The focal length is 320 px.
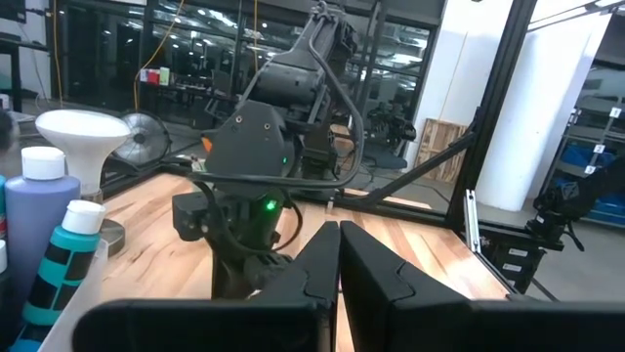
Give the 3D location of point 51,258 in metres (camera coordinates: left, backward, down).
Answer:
(0.210, -0.249, 0.063)

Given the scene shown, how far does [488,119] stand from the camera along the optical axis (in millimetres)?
708

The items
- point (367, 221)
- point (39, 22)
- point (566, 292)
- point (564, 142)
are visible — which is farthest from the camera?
point (564, 142)

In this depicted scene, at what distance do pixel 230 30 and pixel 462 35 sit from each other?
9.955 feet

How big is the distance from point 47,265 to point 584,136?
4.97 m

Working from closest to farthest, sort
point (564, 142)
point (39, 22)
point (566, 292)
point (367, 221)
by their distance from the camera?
1. point (367, 221)
2. point (566, 292)
3. point (39, 22)
4. point (564, 142)

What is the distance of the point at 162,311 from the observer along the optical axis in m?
0.03

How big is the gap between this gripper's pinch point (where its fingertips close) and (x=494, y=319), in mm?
76

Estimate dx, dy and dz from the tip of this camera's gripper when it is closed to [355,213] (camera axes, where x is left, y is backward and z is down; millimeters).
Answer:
(-88, -639, 62)

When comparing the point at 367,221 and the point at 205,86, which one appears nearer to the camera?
the point at 367,221

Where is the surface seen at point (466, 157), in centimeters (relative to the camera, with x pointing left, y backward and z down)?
(-35.4, -73.4, -4.9)

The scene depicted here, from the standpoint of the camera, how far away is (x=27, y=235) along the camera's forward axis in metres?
0.25

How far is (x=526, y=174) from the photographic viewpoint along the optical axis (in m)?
3.71

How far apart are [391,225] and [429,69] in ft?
13.91

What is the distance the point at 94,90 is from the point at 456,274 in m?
4.61

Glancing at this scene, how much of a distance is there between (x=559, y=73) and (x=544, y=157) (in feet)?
3.29

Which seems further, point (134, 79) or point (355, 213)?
point (134, 79)

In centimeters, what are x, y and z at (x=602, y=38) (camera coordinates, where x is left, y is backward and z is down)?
(-315.3, -343.9, -153.7)

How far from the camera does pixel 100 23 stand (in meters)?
3.72

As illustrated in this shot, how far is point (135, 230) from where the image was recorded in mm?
486

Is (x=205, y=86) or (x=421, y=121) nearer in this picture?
(x=205, y=86)

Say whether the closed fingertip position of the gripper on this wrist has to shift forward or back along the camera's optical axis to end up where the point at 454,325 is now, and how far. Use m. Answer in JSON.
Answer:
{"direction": "back", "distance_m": 0.072}

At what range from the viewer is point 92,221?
0.26 metres

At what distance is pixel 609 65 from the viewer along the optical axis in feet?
11.79

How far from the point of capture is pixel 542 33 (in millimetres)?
3412

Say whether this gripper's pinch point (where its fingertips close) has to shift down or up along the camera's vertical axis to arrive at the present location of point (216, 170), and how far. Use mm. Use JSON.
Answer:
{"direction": "up", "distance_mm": 26}

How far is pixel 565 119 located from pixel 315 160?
13.894 feet
